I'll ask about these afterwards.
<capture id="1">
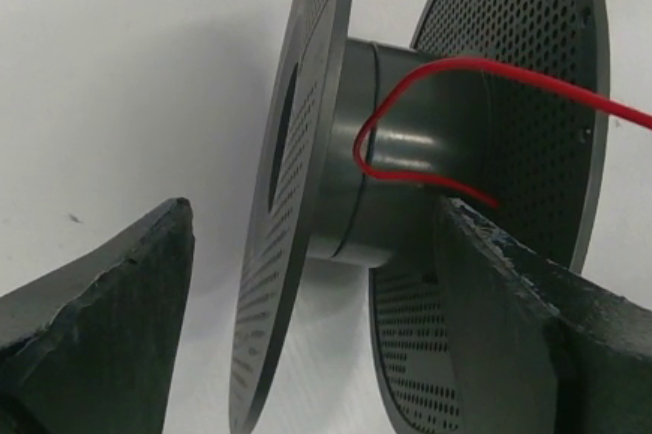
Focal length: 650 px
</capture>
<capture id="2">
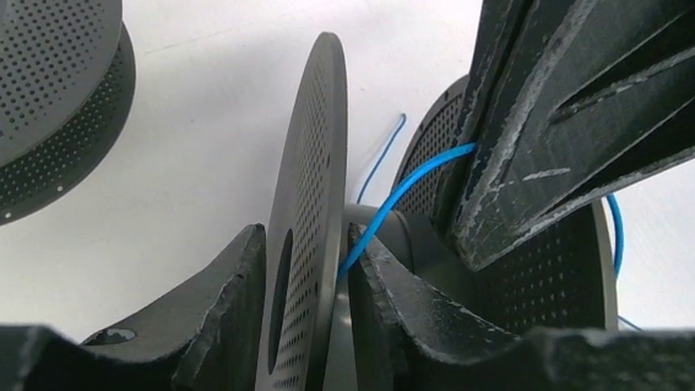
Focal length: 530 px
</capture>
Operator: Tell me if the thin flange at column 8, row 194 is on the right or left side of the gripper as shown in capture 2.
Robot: Left.
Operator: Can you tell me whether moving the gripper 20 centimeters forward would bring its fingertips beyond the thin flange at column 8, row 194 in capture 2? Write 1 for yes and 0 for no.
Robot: 1
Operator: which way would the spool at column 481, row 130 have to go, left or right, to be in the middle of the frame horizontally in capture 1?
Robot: Left.
